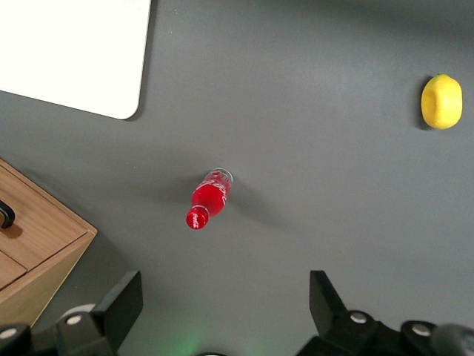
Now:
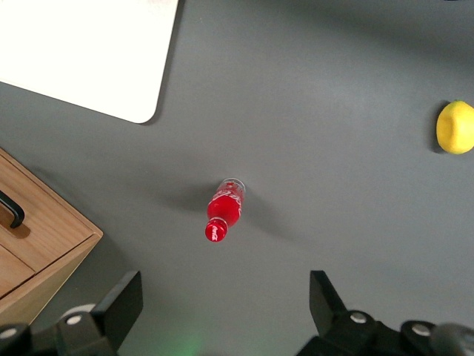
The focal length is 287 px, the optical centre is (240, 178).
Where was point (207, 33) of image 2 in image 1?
[183, 24]
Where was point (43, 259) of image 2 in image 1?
[35, 258]
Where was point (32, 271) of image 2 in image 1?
[24, 269]
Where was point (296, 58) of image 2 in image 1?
[274, 42]
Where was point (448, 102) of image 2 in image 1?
[431, 77]
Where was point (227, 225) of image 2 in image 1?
[209, 212]
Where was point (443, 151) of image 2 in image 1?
[428, 127]
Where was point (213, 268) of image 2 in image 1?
[207, 259]
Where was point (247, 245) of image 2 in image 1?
[239, 235]
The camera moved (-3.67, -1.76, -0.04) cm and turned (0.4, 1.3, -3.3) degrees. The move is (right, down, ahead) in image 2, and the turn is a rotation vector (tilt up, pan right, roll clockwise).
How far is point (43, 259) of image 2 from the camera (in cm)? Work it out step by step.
In image 1: (35, 258)
Lens distortion: small
With the camera's turn undone = (35, 258) rotated by (-0.4, -1.3, 3.3) degrees = (20, 249)
Disparity in x = 20 - 43 = -23 px
Pixels from centre = 20 - 240 = -220 px
Depth = (focal length * move right - pixels from centre * move ahead) / disparity = (287 * (-3.67) - (-220) * (-0.04)) / (-23) = (-1053.29 - 8.8) / (-23) = -1062.09 / (-23) = 46.2 cm
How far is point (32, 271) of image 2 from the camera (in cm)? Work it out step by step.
In image 1: (24, 269)
Lens distortion: small
With the camera's turn undone = (24, 269) rotated by (-0.4, -1.3, 3.3) degrees = (8, 260)
Disparity in x = 8 - 32 = -24 px
Pixels from centre = 8 - 240 = -232 px
Depth = (focal length * move right - pixels from centre * move ahead) / disparity = (287 * (-3.67) - (-232) * (-0.04)) / (-24) = (-1053.29 - 9.28) / (-24) = -1062.57 / (-24) = 44.3 cm
